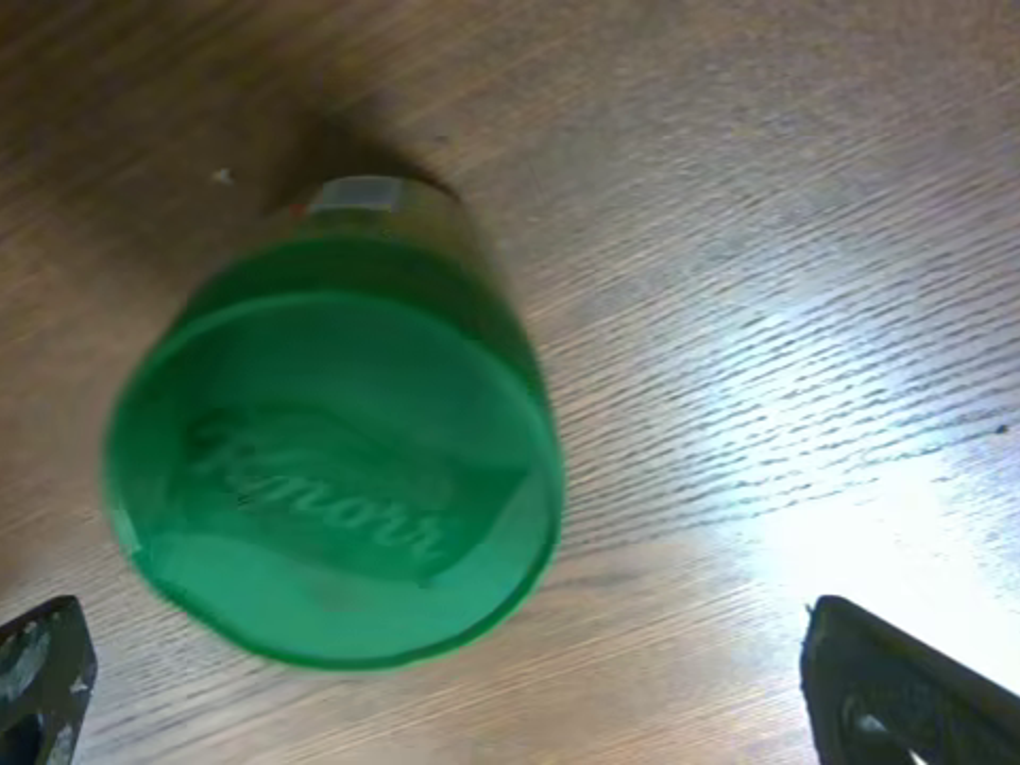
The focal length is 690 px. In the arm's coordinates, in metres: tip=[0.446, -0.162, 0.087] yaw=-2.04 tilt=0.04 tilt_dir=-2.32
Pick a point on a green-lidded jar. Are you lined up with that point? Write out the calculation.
Green-lidded jar: at (334, 464)
Where the gripper would land: (449, 577)
Error right in the image ≈ -0.016 m
Error up in the image ≈ 0.021 m
Image right, in the arm's axes = (cos(yaw), sin(yaw)) = (cos(-2.04), sin(-2.04)) = (-0.452, -0.892)
Image up, in the arm's axes = (-sin(yaw), cos(yaw)) = (0.892, -0.452)
Move = error right × image right + error up × image up = -0.016 × (-0.452, -0.892) + 0.021 × (0.892, -0.452) = (0.026, 0.005) m
Target = tip + move = (0.446, -0.162) + (0.026, 0.005) = (0.472, -0.157) m
Length of the move = √(0.026² + 0.005²) = 0.026 m
Lined up (within 0.02 m)? 0.026 ≥ 0.02, so no
